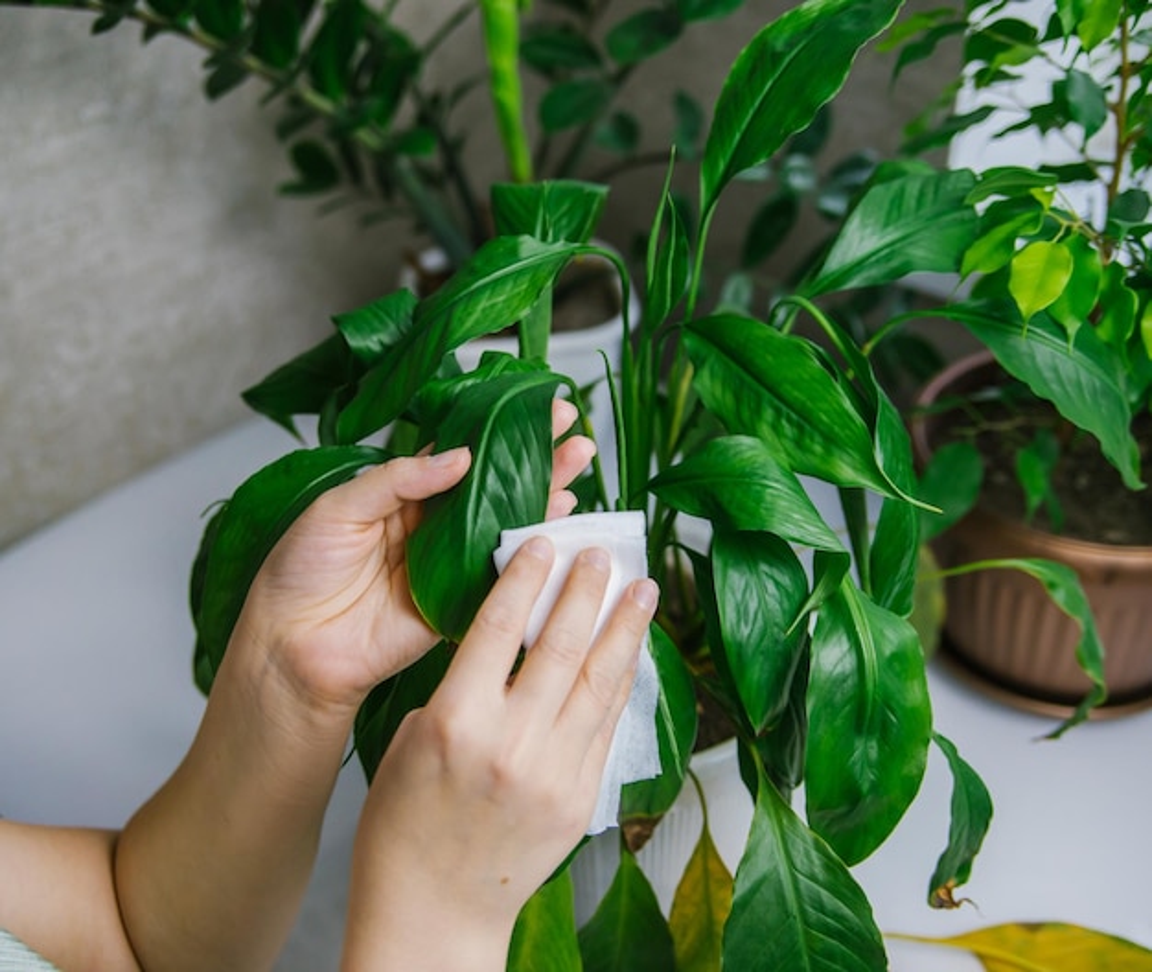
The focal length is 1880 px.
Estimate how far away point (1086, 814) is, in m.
1.136
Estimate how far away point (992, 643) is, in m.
1.192
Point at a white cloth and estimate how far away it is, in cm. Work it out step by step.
Position in the image: (645, 689)
Edge pixels: (578, 516), (615, 825)
Size in pixels = √((615 - 578)² + (825 - 516)²) = 311 px
Real size ≈ 13.9 cm
Depth = focal length × real size / size in pixels = 1880 × 13.9 / 311 = 84.0 cm
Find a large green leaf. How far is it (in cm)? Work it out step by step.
Position in the image: (864, 722)
Edge pixels: (849, 578), (856, 862)
Size in pixels = √((856 - 849)² + (862 - 578)²) = 284 px
Real size ≈ 13.3 cm
Depth = focal length × real size / size in pixels = 1880 × 13.3 / 284 = 88.0 cm
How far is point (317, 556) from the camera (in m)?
0.867
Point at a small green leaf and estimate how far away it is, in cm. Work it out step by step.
Position in the image: (764, 626)
Edge pixels: (751, 532), (768, 724)
Size in pixels = √((768 - 751)² + (724 - 532)²) = 193 px
Real size ≈ 9.0 cm
Depth = focal length × real size / size in pixels = 1880 × 9.0 / 193 = 87.7 cm
